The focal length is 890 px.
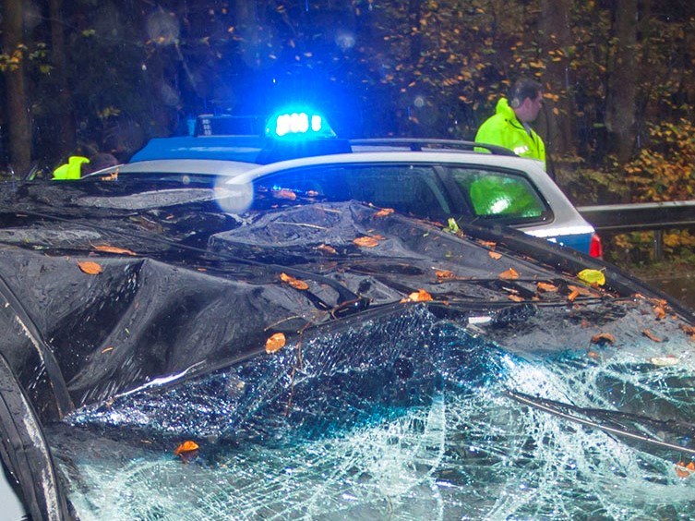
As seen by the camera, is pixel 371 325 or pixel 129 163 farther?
pixel 129 163

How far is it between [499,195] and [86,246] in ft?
11.8

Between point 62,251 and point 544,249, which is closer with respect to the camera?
point 62,251

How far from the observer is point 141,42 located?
14.7 m

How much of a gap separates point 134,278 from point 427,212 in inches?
128

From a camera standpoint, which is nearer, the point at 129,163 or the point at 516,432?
the point at 516,432

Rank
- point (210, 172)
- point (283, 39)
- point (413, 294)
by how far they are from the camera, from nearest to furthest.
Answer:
1. point (413, 294)
2. point (210, 172)
3. point (283, 39)

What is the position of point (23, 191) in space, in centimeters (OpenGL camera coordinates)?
(-116, 25, -319)

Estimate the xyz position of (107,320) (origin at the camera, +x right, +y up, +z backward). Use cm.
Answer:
(-58, -14, -215)

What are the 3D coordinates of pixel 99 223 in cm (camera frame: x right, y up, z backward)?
(-78, 12, -278)

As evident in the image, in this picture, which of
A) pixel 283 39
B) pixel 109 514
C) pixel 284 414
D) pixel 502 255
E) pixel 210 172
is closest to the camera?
pixel 109 514

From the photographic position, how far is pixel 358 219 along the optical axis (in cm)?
331

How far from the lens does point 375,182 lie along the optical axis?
5.43 metres

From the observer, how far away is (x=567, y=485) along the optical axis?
1908 mm

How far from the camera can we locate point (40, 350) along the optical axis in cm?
199

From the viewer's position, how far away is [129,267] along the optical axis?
90.0 inches

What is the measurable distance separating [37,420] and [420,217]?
210 cm

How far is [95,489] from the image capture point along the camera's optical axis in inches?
68.7

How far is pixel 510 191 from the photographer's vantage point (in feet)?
18.5

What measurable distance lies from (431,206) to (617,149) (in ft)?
34.5

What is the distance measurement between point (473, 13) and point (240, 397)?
44.5 ft

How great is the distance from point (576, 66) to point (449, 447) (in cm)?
1453

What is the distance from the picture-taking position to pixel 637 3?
15.4 m
